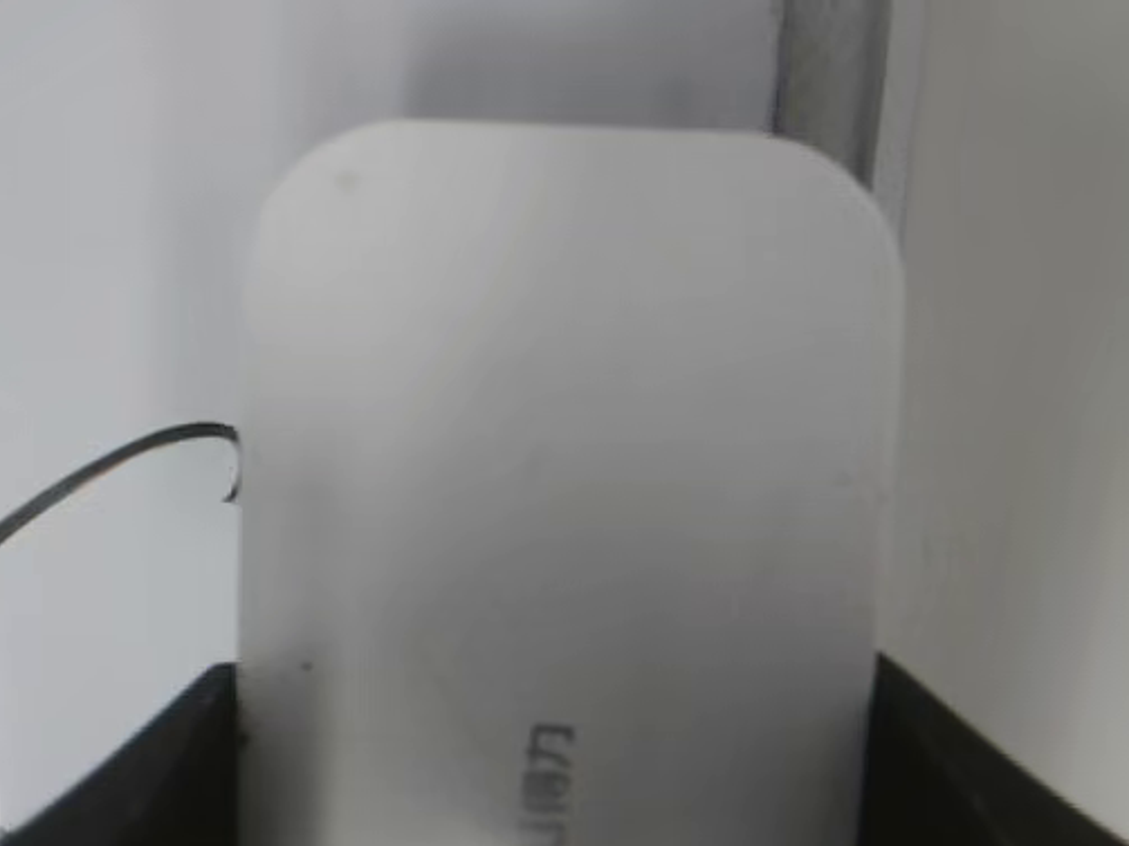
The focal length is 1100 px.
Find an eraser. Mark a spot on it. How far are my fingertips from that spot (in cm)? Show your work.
Where the fingertips would meet: at (542, 728), depth ≈ 12.1 cm
Eraser: at (560, 564), depth ≈ 10.1 cm
Ahead = object depth − fingertip depth = 10.1 − 12.1 = -2.0 cm
Right of the fingertips ≈ 0.2 cm
Down from the fingertips ≈ -1.9 cm
Total distance = √(ahead² + right² + down²) = √((-2.0)² + 0.2² + (-1.9)²) = 2.8 cm
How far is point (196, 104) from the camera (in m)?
0.163
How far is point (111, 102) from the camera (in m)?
0.164
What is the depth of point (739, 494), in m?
0.102
